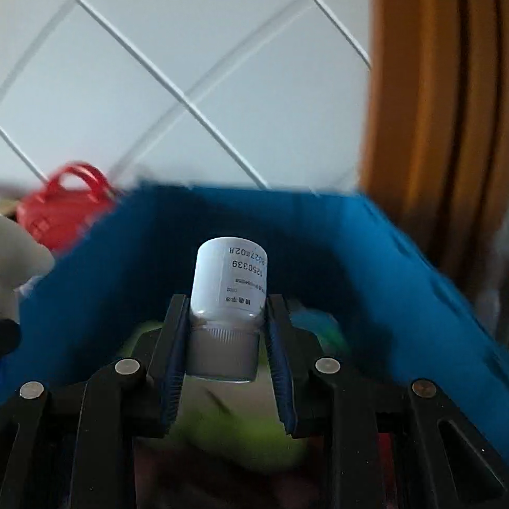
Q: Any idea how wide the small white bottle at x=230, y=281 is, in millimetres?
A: 27
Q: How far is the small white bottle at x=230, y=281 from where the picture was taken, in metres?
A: 0.116
